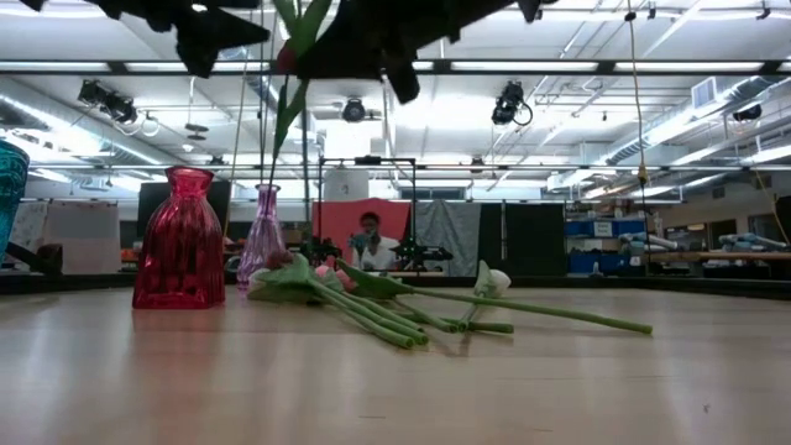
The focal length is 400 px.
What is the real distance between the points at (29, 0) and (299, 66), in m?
0.251
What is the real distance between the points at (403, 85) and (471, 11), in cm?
9.4
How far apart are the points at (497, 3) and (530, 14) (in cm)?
3.1
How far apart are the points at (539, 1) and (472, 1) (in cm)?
5.2
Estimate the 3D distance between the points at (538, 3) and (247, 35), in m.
0.267
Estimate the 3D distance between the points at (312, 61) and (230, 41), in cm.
10.4
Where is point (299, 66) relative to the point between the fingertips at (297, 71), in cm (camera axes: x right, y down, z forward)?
0.4, -0.2, -0.7
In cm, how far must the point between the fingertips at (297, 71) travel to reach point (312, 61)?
2.1
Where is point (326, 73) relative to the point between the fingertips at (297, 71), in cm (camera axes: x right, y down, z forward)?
2.7, 0.3, -0.3
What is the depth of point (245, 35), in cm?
39.2
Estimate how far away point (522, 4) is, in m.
0.345
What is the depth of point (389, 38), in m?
0.331
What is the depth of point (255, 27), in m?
0.394
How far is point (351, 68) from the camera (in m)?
0.358
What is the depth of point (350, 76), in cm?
36.4
